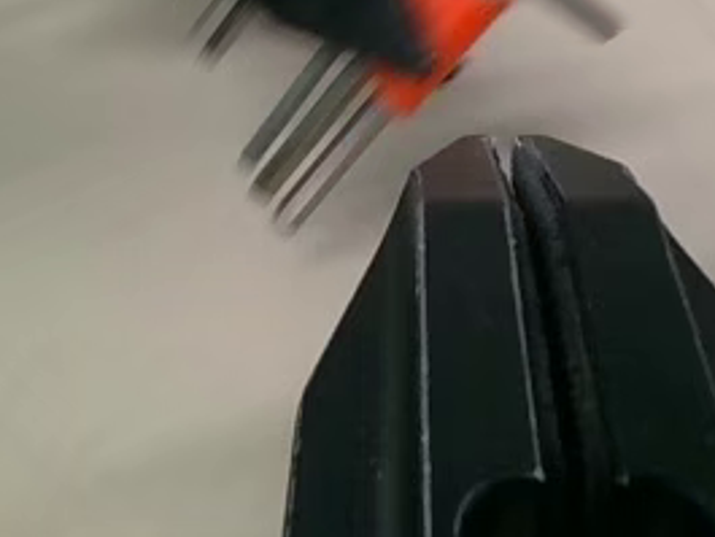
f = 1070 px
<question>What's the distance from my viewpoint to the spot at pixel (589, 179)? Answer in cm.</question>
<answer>8 centimeters</answer>
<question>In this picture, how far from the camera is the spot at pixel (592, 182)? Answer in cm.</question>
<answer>8 centimeters</answer>
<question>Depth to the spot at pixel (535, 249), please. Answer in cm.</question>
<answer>7 centimeters</answer>
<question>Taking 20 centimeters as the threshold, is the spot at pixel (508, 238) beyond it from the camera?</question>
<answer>nope</answer>
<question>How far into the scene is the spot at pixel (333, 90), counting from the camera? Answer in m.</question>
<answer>0.22 meters</answer>
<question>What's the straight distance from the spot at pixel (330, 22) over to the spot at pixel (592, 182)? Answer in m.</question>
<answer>0.13 meters</answer>
